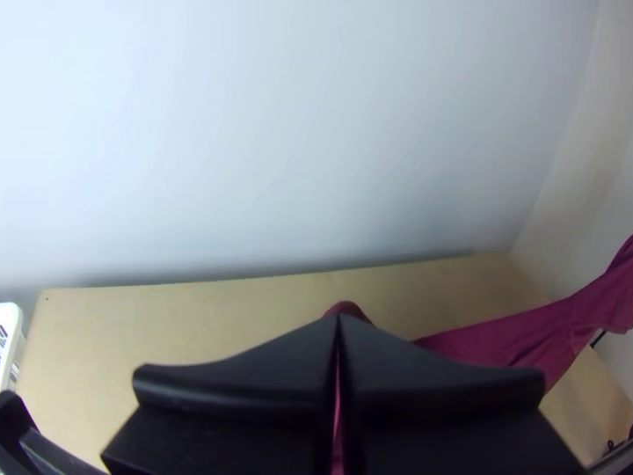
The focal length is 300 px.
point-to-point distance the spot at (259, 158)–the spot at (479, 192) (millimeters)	636
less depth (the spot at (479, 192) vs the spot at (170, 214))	spot at (170, 214)
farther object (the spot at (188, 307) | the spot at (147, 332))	spot at (188, 307)
